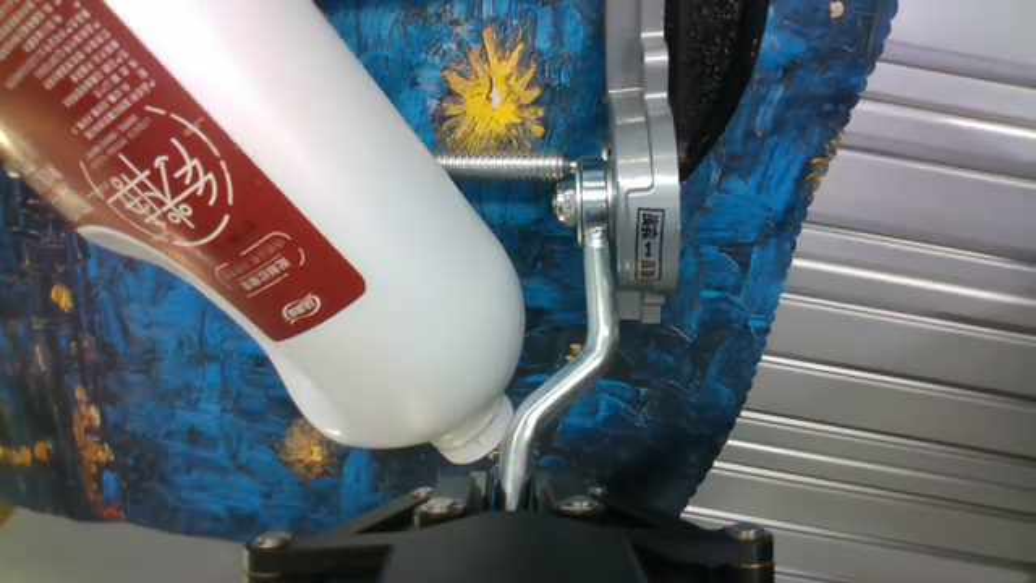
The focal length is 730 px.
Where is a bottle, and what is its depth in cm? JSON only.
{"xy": [206, 135], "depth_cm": 21.2}
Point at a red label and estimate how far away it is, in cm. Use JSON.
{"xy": [117, 146], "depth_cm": 21.3}
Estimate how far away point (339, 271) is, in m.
0.23
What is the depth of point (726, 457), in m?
0.42
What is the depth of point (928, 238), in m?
0.34
